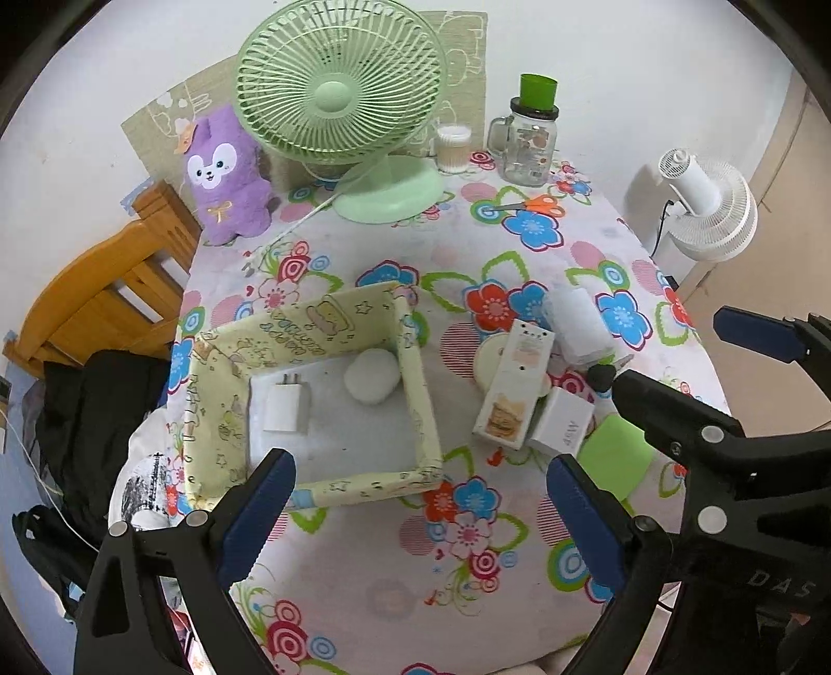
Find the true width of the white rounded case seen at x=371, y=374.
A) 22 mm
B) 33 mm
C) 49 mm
C)
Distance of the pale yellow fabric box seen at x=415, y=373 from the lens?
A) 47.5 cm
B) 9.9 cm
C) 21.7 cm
C)
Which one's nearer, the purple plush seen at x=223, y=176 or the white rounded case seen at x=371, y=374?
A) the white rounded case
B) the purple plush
A)
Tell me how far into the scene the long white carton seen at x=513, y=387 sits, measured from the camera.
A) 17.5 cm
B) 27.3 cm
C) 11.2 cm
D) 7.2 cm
B)
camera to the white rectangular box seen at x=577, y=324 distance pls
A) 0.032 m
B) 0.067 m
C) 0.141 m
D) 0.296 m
D)
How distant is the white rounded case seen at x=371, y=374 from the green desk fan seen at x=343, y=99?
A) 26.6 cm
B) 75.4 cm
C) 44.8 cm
A)
